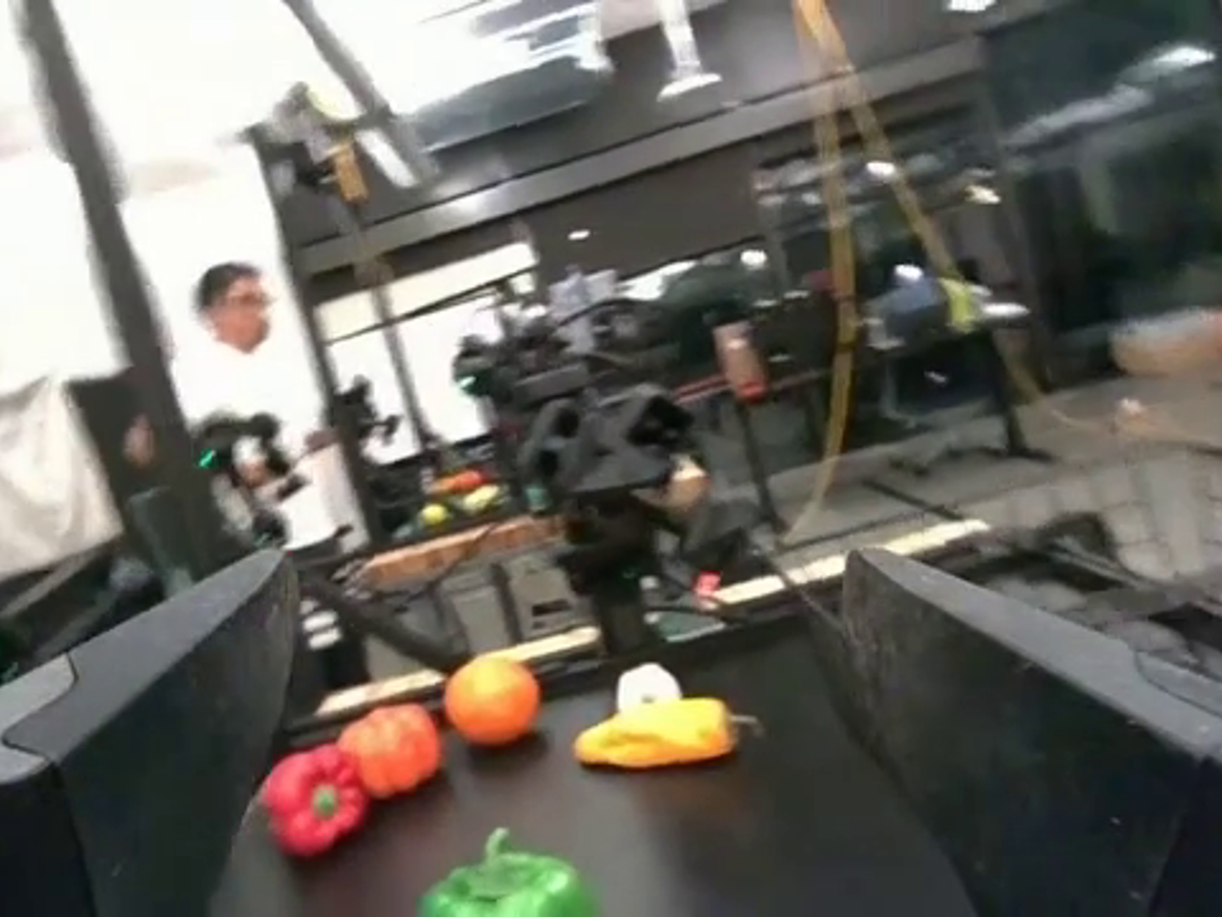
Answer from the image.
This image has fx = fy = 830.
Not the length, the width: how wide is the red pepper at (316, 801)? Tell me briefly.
Probably around 0.066 metres.
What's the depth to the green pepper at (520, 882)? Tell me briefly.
Depth: 0.358 metres.
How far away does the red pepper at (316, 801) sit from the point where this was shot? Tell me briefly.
0.591 metres or so.
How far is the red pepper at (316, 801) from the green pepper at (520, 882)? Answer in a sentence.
That's roughly 0.281 metres.
